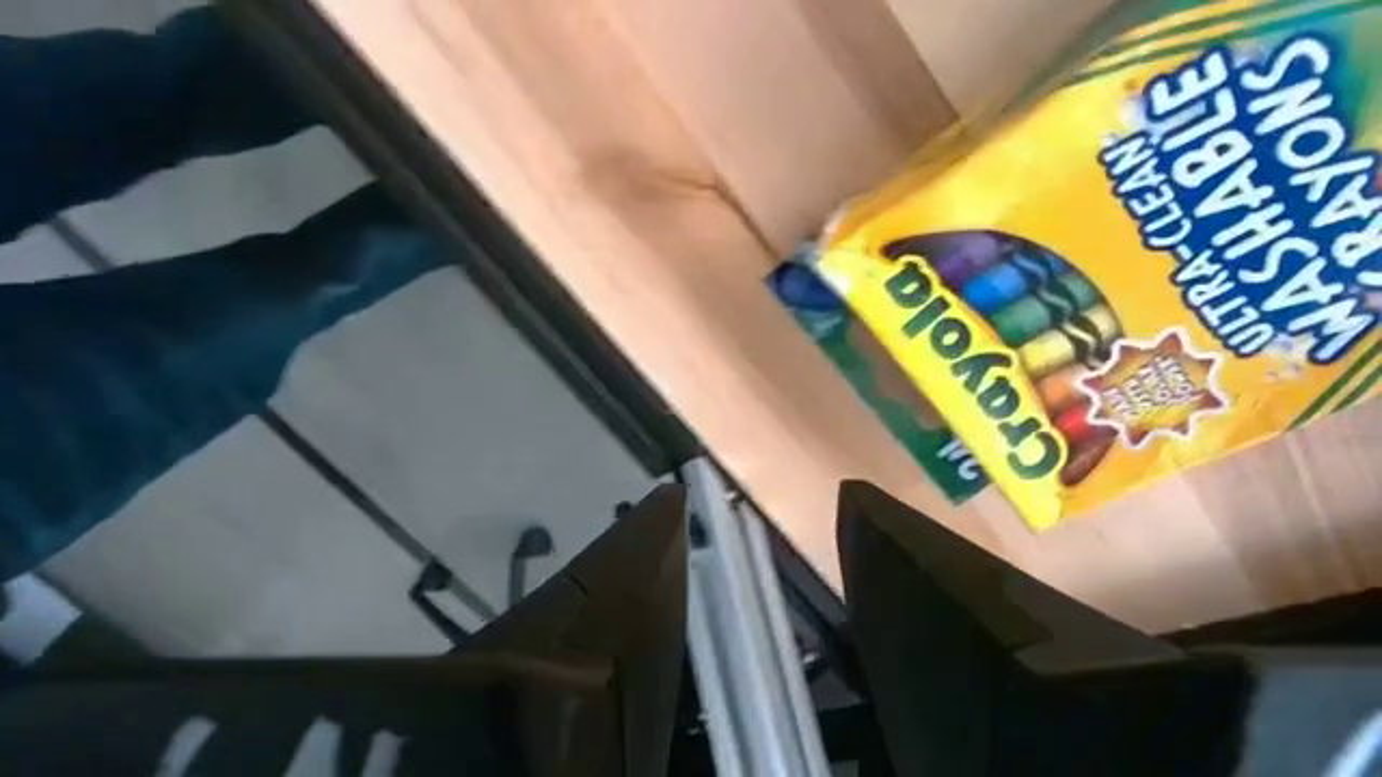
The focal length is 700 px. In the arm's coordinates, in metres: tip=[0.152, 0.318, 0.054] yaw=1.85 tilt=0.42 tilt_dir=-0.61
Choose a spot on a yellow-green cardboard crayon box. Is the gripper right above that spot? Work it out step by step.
Yellow-green cardboard crayon box: at (1123, 281)
Going straight down, the gripper lands at: (834, 337)
Gap right in the picture ≈ 0.048 m
Gap up in the picture ≈ 0.026 m
Picture right, in the arm's axes = (cos(yaw), sin(yaw)) = (cos(1.85), sin(1.85)) = (-0.276, 0.961)
Picture up, in the arm's axes = (-sin(yaw), cos(yaw)) = (-0.961, -0.276)
Move = gap right × picture right + gap up × picture up = 0.048 × (-0.276, 0.961) + 0.026 × (-0.961, -0.276) = (-0.038, 0.039) m
Target = tip + move = (0.152, 0.318) + (-0.038, 0.039) = (0.114, 0.357) m
Distance to move = √((-0.038)² + 0.039²) = 0.054 m
Lined up (within 0.02 m)? 0.054 ≥ 0.02, so no
